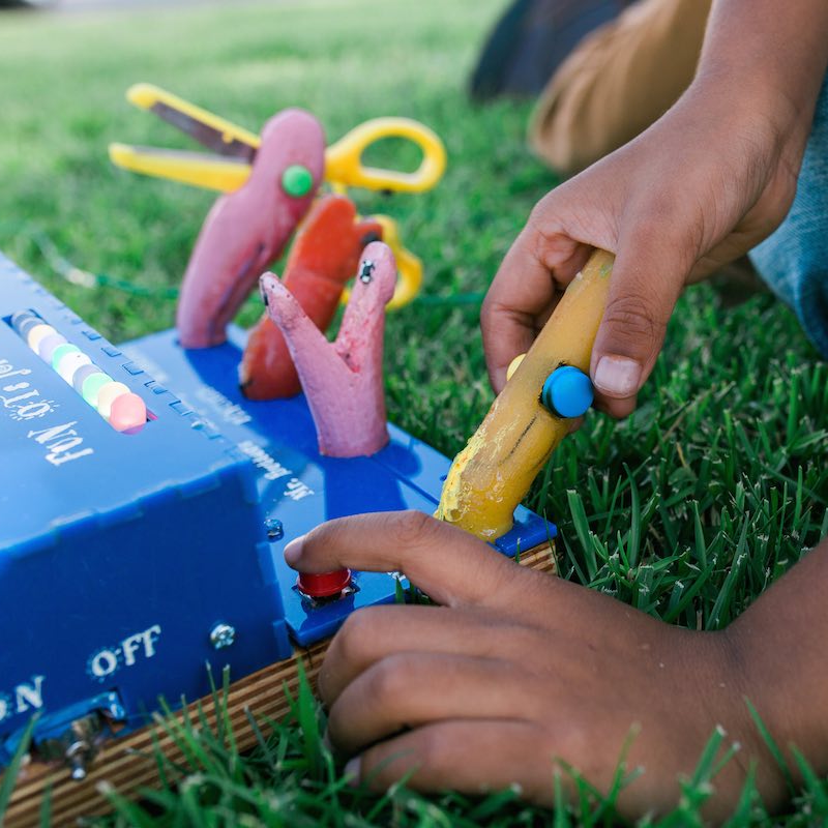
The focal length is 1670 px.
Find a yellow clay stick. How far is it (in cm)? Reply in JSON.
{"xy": [525, 415], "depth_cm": 49.1}
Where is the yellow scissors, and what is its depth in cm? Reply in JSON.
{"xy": [247, 145], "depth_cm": 63.8}
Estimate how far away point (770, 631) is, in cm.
42.3
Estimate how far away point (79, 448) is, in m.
0.425
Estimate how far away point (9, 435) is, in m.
0.435
